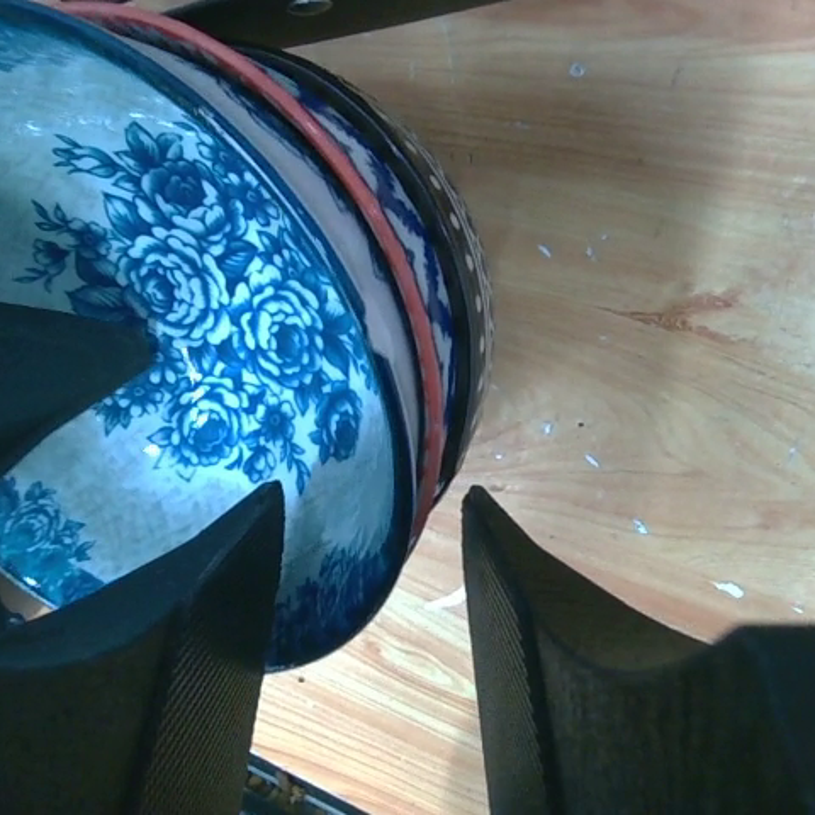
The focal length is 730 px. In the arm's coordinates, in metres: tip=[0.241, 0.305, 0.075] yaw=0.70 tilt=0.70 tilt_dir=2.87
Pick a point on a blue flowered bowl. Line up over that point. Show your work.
Blue flowered bowl: at (19, 174)
Spot straight below the gripper: (371, 499)
Error right in the image ≈ -0.060 m
Error up in the image ≈ 0.064 m
Image right, in the arm's axes = (cos(yaw), sin(yaw)) = (cos(0.70), sin(0.70)) = (0.765, 0.644)
Image up, in the arm's axes = (-sin(yaw), cos(yaw)) = (-0.644, 0.765)
Move = error right · image right + error up · image up = -0.060 · (0.765, 0.644) + 0.064 · (-0.644, 0.765) = (-0.087, 0.010) m
Target = tip + move = (0.241, 0.305) + (-0.087, 0.010) = (0.154, 0.315) m
Length of the move = √((-0.087)² + 0.010²) = 0.088 m
Lined up before moving (within 0.02 m)? 0.088 ≥ 0.02, so no
